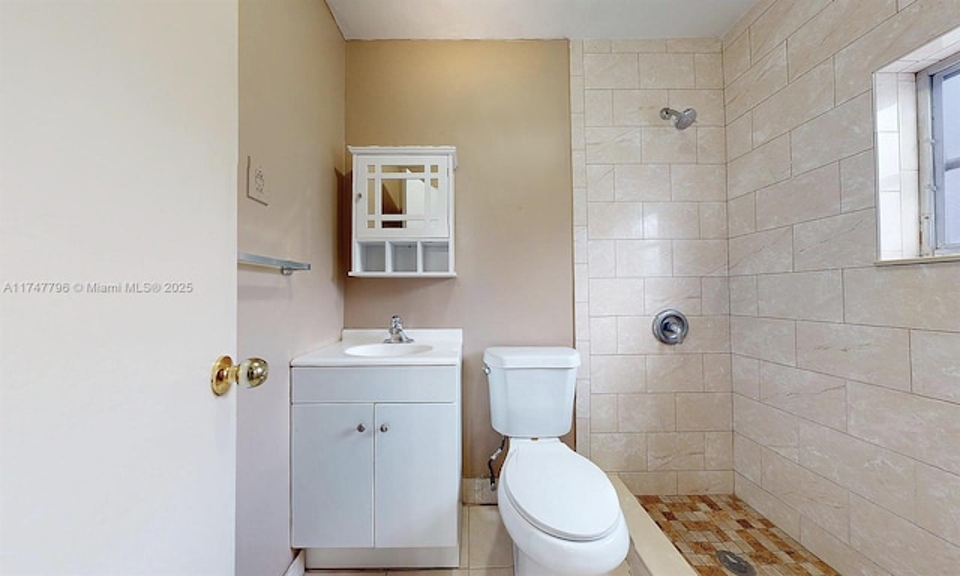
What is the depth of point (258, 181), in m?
1.087
